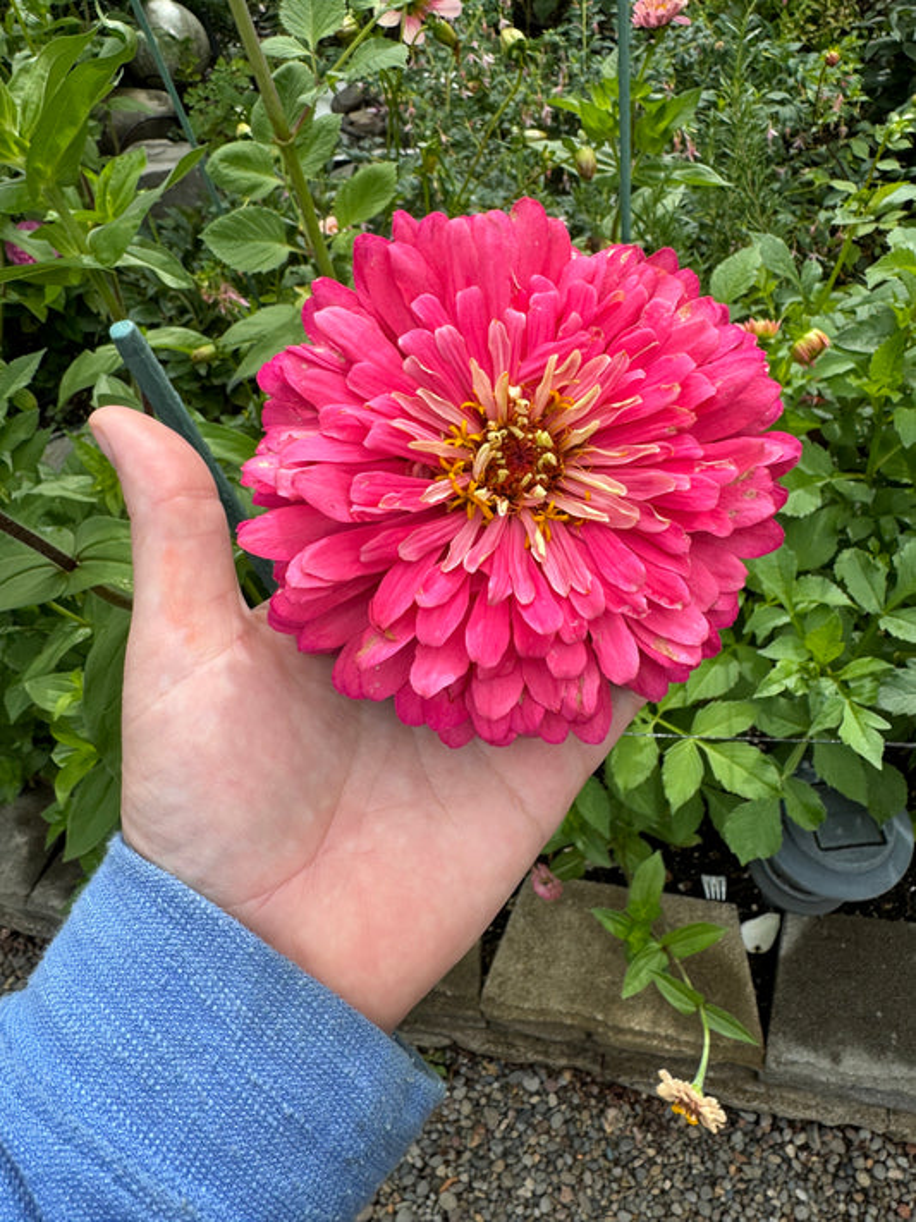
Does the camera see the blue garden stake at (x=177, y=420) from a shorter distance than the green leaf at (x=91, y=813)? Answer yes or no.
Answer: yes
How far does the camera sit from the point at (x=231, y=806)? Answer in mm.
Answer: ~540 mm
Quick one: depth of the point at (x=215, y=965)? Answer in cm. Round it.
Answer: ~51 cm
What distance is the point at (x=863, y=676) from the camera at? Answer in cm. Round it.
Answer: ~65 cm
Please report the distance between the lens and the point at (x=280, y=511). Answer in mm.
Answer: ~483 mm
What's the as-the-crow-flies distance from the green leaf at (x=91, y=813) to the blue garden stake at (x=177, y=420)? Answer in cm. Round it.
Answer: ~24 cm
